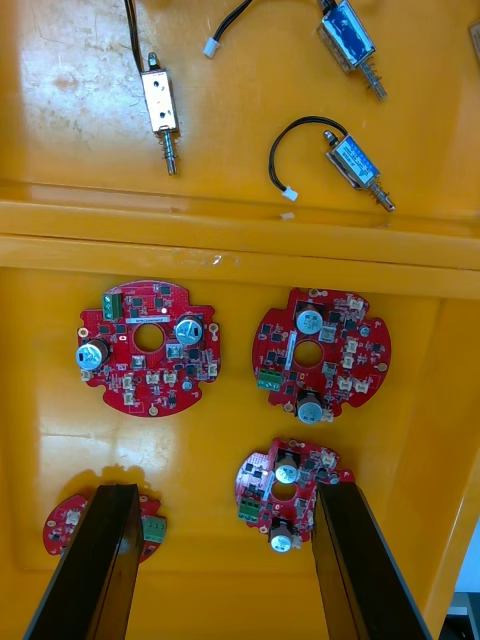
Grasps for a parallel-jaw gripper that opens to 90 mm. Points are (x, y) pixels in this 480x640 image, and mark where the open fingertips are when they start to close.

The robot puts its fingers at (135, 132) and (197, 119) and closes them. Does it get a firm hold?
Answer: Yes

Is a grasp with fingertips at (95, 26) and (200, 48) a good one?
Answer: No

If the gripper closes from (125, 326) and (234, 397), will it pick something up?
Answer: No

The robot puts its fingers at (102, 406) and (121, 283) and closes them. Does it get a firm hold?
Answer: Yes

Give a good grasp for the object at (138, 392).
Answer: [[167, 418], [191, 300]]

